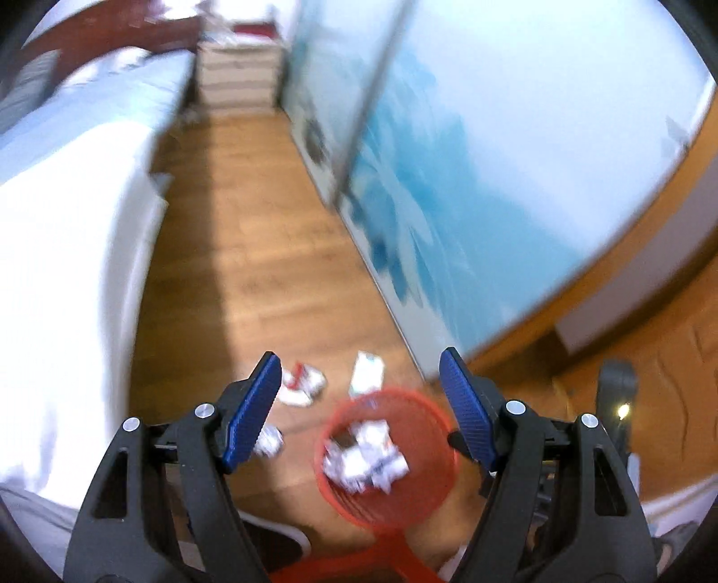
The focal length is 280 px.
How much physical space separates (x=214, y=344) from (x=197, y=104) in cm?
145.7

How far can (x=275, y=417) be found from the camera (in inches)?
24.69

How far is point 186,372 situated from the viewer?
61.6cm

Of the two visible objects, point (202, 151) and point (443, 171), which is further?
point (202, 151)

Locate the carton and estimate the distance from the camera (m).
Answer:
(300, 383), 0.699 m

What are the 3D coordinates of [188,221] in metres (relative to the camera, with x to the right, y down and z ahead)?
(-0.655, -0.256, 0.882)

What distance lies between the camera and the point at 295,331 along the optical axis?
0.79m

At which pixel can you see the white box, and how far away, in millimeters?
[366,369], 789 millimeters

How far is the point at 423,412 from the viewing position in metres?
0.59

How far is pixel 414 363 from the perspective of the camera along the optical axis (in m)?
0.85

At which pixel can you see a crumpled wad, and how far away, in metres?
[269,442], 0.576 metres

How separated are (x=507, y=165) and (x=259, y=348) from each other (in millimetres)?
763

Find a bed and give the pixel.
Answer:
(58,224)

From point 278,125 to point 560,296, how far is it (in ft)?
5.67

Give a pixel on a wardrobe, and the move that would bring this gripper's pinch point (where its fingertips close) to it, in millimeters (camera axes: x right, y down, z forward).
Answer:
(471, 157), offset (246, -318, 376)

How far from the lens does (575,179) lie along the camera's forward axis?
0.32 metres

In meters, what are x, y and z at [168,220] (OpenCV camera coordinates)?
(-0.743, -0.263, 0.854)

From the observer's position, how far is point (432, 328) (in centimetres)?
76.0

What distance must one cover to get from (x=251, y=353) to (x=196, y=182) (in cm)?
83.0

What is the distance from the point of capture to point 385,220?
0.83 metres

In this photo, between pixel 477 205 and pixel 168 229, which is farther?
pixel 168 229
